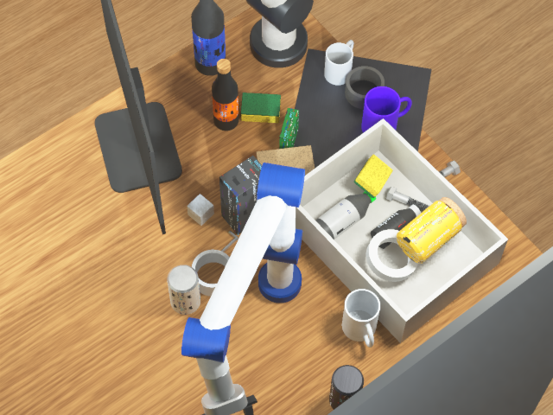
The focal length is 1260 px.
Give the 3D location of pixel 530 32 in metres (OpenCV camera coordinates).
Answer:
(0.815, -0.560, 4.052)

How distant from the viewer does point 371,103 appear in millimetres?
2972

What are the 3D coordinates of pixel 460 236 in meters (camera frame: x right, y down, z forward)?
(0.417, 0.065, 2.862)

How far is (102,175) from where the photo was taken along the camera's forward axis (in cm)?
293.4

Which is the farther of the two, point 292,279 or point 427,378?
point 292,279

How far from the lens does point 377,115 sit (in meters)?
2.89

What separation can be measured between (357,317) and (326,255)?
0.502 feet

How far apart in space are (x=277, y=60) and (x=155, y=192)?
0.59 metres

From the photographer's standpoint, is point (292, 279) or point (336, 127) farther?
point (336, 127)

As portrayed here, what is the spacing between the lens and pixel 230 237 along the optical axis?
2.86m

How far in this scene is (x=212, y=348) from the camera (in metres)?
2.35

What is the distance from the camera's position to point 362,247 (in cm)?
284.6

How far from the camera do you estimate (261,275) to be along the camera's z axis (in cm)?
277.7

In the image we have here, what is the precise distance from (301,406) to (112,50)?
933 millimetres

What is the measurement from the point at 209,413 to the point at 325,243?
512 millimetres

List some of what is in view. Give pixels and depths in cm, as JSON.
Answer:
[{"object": "mug", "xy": [339, 62], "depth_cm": 308.3}]

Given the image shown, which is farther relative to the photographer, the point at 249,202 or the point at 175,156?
the point at 175,156

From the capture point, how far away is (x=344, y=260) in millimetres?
2717
